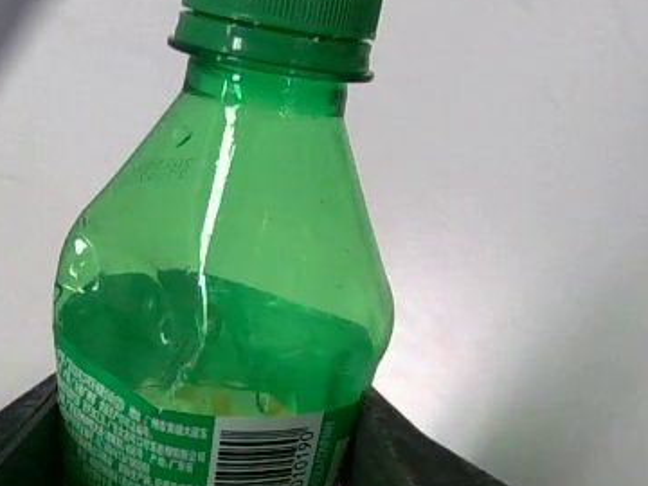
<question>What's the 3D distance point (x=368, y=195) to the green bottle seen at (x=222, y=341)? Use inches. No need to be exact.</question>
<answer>14 inches</answer>
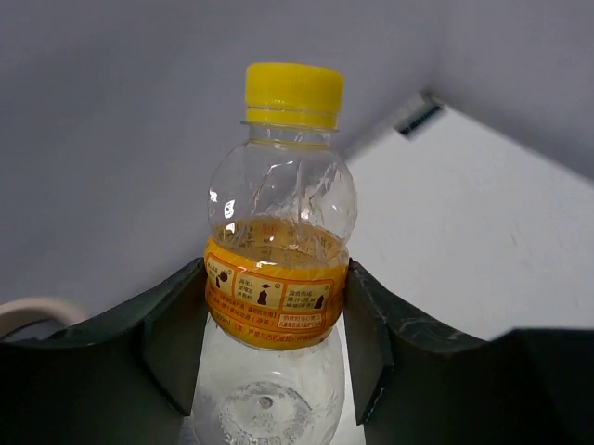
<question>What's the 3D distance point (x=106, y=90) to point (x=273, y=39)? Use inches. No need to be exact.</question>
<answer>8 inches</answer>
